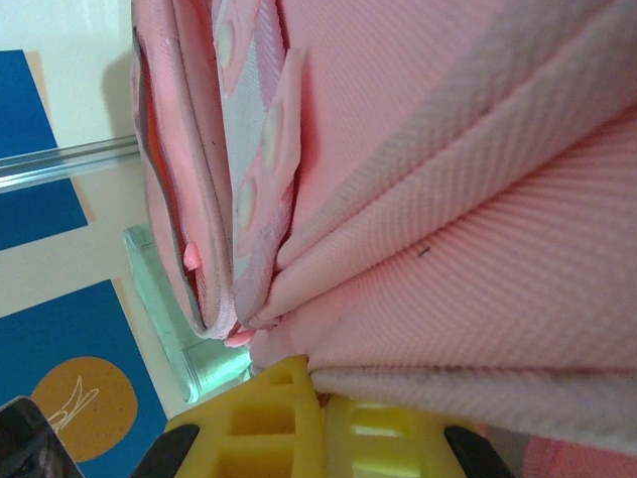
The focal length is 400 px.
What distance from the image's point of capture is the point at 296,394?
0.074m

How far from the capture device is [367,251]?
0.072 metres

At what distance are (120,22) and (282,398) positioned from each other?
585 millimetres

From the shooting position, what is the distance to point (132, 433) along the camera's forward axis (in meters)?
0.656

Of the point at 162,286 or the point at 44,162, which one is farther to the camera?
the point at 44,162

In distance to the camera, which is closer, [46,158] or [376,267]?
[376,267]

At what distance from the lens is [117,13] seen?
1.603 feet

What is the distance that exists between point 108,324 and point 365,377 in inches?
28.87

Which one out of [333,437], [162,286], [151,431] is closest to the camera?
[333,437]

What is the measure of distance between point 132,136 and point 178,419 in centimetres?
81.2

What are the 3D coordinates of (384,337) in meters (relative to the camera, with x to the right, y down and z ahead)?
(0.011, 0.017, 0.068)

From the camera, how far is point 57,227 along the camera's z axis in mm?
698

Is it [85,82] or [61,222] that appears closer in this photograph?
[85,82]

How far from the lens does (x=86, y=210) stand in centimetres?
72.5

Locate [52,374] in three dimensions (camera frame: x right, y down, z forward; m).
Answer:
(-0.432, 0.221, 0.636)

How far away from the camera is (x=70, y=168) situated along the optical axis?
2.380ft

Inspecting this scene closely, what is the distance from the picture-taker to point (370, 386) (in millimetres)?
69

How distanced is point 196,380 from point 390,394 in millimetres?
492

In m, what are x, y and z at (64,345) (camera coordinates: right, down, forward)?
(-0.425, 0.178, 0.653)

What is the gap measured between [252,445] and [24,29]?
58.9cm

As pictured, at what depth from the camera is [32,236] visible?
678 mm

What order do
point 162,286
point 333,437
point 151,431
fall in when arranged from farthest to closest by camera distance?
point 151,431 → point 162,286 → point 333,437

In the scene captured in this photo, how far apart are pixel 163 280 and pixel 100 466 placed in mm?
352
